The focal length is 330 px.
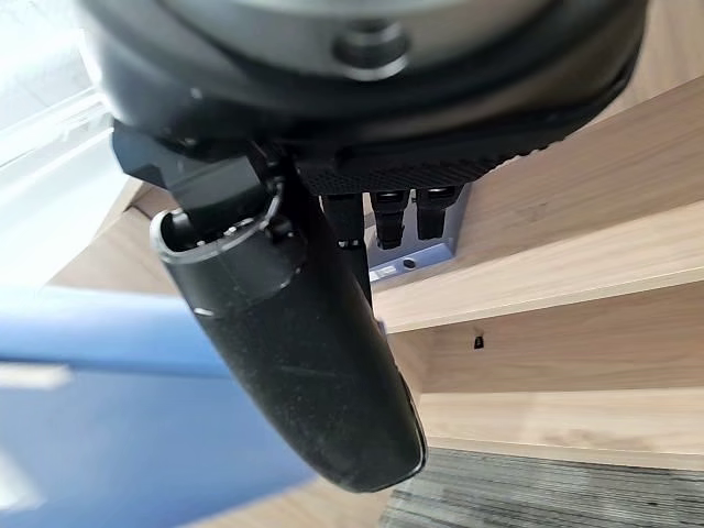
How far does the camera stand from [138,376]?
14.8 centimetres

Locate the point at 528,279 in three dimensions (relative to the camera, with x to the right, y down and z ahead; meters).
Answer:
(0.195, 0.005, 0.368)

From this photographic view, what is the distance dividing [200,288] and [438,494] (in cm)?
84.0

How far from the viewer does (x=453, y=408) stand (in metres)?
0.739

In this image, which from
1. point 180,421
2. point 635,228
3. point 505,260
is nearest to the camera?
point 180,421

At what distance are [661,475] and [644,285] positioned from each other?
1.399ft

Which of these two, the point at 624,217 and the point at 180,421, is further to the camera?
the point at 624,217

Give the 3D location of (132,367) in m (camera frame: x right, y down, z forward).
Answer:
(-0.095, 0.040, 0.145)

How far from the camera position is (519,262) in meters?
0.393

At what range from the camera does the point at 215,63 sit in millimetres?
42

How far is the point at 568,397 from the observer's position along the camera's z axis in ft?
1.971

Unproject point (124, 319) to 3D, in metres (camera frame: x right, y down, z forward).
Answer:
(-0.099, 0.020, 0.147)

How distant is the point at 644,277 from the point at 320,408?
34.3cm

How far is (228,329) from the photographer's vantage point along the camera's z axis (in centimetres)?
5.7

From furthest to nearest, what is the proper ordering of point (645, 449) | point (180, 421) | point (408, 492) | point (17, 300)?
point (408, 492)
point (645, 449)
point (180, 421)
point (17, 300)

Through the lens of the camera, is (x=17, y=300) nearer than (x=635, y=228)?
Yes

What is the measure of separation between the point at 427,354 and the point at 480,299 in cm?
45.6

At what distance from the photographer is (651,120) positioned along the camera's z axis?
1.335 ft

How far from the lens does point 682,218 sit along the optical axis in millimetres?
300

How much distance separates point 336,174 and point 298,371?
0.038m

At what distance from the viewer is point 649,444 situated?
48.8 centimetres

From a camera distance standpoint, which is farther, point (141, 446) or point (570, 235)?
point (570, 235)

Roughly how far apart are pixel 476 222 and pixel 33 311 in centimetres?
48.8
